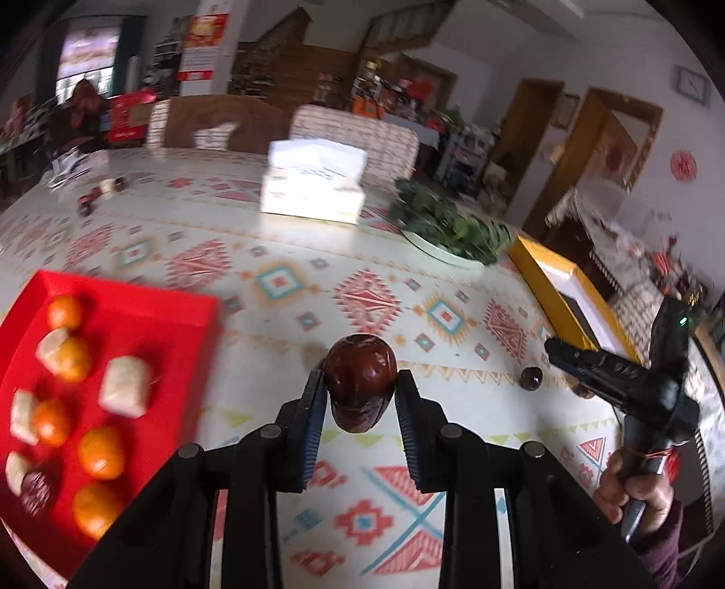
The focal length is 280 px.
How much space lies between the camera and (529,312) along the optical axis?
0.37 metres

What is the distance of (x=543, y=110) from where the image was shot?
213.4 centimetres

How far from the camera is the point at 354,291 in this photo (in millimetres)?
291

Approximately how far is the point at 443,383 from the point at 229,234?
290 mm

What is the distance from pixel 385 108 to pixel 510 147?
1810 mm

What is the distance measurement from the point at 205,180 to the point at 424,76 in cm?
461.1

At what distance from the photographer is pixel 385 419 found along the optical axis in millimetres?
196

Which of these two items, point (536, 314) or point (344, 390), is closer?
point (344, 390)

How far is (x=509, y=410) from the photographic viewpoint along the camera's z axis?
229 millimetres

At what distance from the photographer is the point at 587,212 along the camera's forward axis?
1208 mm

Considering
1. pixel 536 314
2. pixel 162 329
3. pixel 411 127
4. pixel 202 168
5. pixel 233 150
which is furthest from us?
pixel 411 127

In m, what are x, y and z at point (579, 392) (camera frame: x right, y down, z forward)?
(0.283, 0.112, 0.267)

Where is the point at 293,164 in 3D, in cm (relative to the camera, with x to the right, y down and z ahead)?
(-9.3, -19.4, 34.1)

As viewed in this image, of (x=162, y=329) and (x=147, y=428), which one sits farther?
(x=162, y=329)

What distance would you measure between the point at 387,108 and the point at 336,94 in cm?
77.2

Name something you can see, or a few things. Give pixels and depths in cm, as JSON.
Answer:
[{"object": "desk", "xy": [317, 254], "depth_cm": 32.0}, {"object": "yellow box", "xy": [551, 290], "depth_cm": 37.5}, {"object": "red tray", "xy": [181, 313], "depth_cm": 19.1}, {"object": "tissue box", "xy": [313, 184], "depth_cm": 34.2}, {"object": "dark red date", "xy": [360, 385], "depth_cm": 10.3}]

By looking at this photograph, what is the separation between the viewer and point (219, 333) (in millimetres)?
204

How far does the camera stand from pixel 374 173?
824 millimetres
